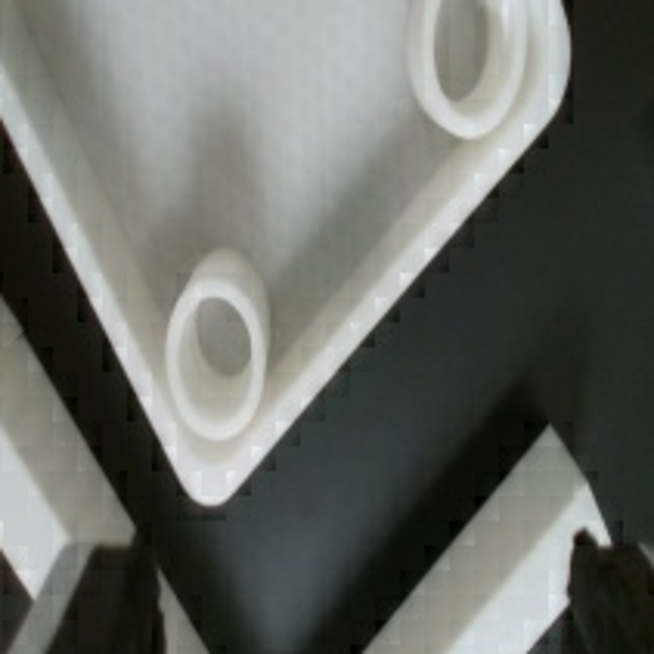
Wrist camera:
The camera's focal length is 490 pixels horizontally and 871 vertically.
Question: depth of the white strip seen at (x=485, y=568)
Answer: Looks like 193 millimeters.

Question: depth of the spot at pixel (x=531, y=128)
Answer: Looks like 154 millimeters.

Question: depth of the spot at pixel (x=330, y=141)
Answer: Looks like 180 millimeters.

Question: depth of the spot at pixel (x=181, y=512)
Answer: Looks like 204 millimeters.

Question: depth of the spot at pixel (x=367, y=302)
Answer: Looks like 163 millimeters.

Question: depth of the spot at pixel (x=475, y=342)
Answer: Looks like 196 millimeters.

